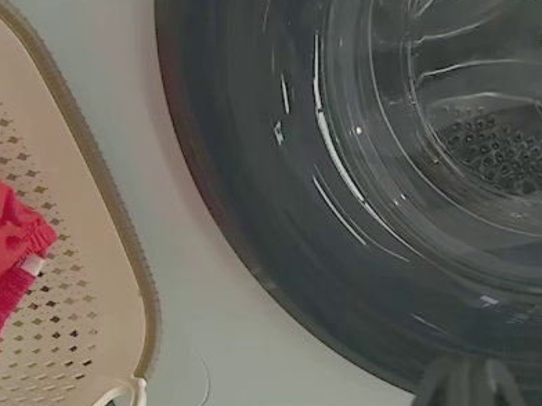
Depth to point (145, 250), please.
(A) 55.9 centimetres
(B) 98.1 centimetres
(A) 55.9 centimetres
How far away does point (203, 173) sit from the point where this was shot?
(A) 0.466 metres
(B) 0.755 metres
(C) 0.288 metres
(A) 0.466 metres
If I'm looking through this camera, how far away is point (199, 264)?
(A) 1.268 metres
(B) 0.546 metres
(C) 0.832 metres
(B) 0.546 metres
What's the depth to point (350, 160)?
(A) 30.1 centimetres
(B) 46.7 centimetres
(B) 46.7 centimetres
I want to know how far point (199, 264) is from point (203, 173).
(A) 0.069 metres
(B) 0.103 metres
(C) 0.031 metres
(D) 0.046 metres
(B) 0.103 metres
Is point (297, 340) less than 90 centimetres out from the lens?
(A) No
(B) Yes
(B) Yes
